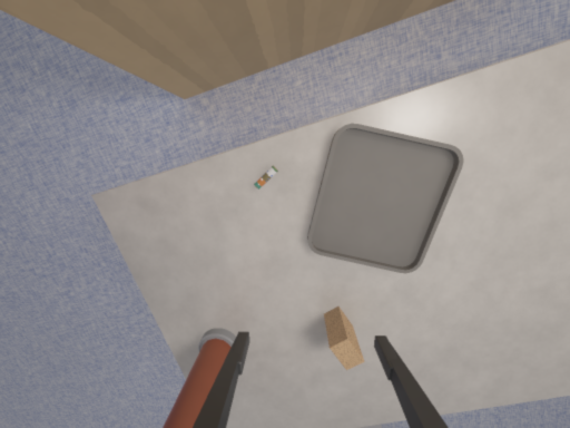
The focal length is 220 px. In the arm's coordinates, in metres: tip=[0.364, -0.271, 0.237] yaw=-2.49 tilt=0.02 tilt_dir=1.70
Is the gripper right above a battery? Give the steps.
Battery: at (266, 177)
Spot straight below the gripper: (301, 210)
Offset right in the image ≈ -0.064 m
Offset up in the image ≈ 0.064 m
Image right, in the arm's axes = (cos(yaw), sin(yaw)) = (cos(-2.49), sin(-2.49)) = (-0.795, -0.606)
Image up, in the arm's axes = (-sin(yaw), cos(yaw)) = (0.606, -0.795)
Move = offset right × image right + offset up × image up = -0.064 × (-0.795, -0.606) + 0.064 × (0.606, -0.795) = (0.090, -0.012) m
Target = tip + move = (0.364, -0.271) + (0.090, -0.012) = (0.454, -0.283) m
Distance to move = √(0.090² + (-0.012)²) = 0.091 m
Lined up (within 0.02 m)? 0.091 ≥ 0.02, so no
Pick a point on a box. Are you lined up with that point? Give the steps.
Box: at (342, 339)
Spot straight below the gripper: (301, 210)
Offset right in the image ≈ 0.073 m
Offset up in the image ≈ -0.216 m
Image right, in the arm's axes = (cos(yaw), sin(yaw)) = (cos(-2.49), sin(-2.49)) = (-0.795, -0.606)
Image up, in the arm's axes = (-sin(yaw), cos(yaw)) = (0.606, -0.795)
Move = offset right × image right + offset up × image up = 0.073 × (-0.795, -0.606) + (-0.216) × (0.606, -0.795) = (-0.189, 0.127) m
Target = tip + move = (0.364, -0.271) + (-0.189, 0.127) = (0.175, -0.144) m
Distance to move = √((-0.189)² + 0.127²) = 0.228 m
Lined up (within 0.02 m)? 0.228 ≥ 0.02, so no
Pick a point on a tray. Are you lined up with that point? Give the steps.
Tray: at (382, 197)
Spot straight below the gripper: (301, 210)
Offset right in the image ≈ 0.149 m
Offset up in the image ≈ 0.026 m
Image right, in the arm's axes = (cos(yaw), sin(yaw)) = (cos(-2.49), sin(-2.49)) = (-0.795, -0.606)
Image up, in the arm's axes = (-sin(yaw), cos(yaw)) = (0.606, -0.795)
Move = offset right × image right + offset up × image up = 0.149 × (-0.795, -0.606) + 0.026 × (0.606, -0.795) = (-0.103, -0.111) m
Target = tip + move = (0.364, -0.271) + (-0.103, -0.111) = (0.261, -0.382) m
Distance to move = √((-0.103)² + (-0.111)²) = 0.151 m
Lined up (within 0.02 m)? 0.151 ≥ 0.02, so no
